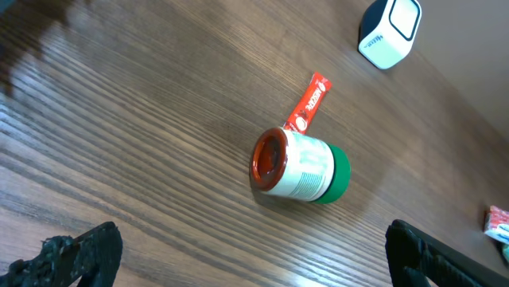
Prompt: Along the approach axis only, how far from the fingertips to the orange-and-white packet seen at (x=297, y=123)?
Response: 9.1 inches

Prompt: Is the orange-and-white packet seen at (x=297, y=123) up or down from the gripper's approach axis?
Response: down

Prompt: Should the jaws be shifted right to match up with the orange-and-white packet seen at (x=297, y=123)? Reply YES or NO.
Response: YES

